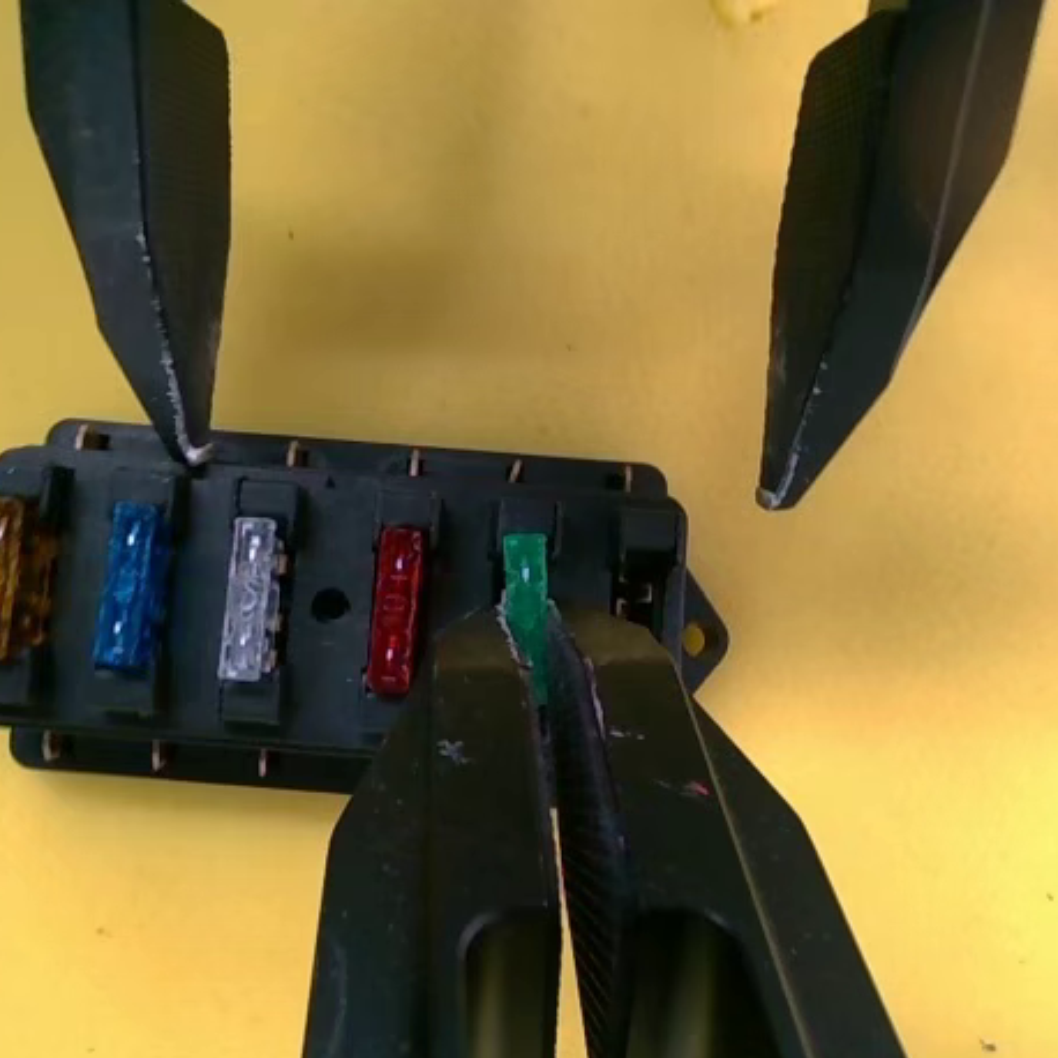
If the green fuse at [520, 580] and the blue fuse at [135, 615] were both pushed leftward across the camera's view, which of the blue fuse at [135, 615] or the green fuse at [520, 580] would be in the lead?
the blue fuse

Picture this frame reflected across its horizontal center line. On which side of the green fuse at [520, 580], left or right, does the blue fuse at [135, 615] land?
left

